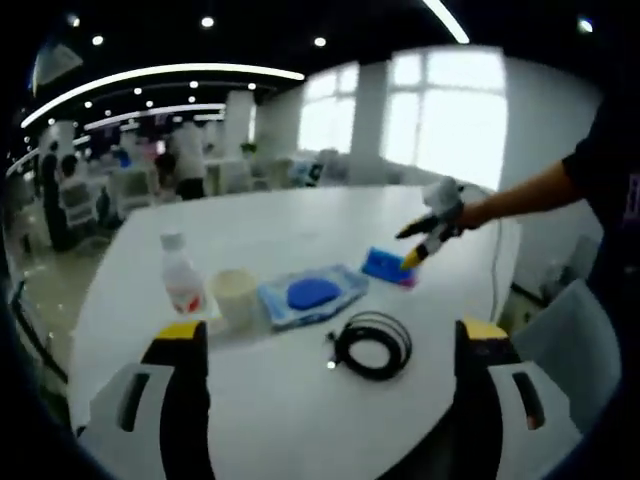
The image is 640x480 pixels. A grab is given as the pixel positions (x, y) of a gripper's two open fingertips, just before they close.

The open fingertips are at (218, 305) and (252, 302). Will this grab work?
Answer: No

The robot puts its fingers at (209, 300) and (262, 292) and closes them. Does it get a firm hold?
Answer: Yes

